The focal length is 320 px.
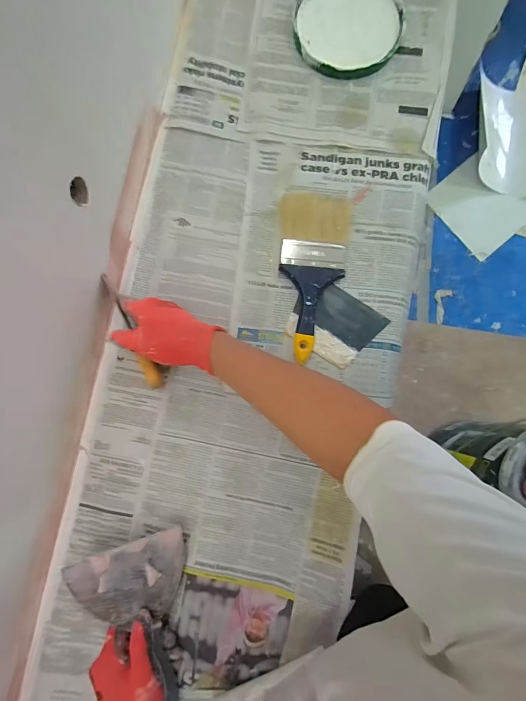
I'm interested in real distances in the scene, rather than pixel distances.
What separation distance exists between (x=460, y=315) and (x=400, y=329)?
3.693ft

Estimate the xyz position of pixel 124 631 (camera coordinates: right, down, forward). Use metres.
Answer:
(-0.179, 0.366, 0.402)

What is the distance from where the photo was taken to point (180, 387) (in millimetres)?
468

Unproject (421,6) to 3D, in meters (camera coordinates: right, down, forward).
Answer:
(0.255, -0.552, 0.526)

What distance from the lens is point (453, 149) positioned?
1460mm

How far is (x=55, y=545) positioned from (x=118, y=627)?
0.147 meters

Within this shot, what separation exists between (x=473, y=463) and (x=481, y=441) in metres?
0.054

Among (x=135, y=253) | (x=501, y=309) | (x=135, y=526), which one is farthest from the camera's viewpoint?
(x=501, y=309)

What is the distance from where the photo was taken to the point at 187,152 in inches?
20.30

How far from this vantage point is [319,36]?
522 mm

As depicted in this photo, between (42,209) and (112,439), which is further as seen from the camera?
(112,439)

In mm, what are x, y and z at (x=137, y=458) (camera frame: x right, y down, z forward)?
(-184, 161, 462)

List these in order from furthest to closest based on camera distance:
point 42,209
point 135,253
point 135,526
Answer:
point 135,253, point 135,526, point 42,209

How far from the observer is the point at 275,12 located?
527 mm

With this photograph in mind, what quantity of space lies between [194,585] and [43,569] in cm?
21.5

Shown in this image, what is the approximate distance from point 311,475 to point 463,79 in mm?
1767

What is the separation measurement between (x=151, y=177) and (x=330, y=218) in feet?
0.949

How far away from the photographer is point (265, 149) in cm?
51.1

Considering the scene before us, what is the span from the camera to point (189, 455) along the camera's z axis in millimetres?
454

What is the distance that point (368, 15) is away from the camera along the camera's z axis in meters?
0.519

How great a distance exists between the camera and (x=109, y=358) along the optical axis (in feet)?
1.580

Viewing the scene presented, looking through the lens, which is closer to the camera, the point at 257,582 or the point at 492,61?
the point at 257,582

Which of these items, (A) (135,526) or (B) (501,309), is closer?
(A) (135,526)
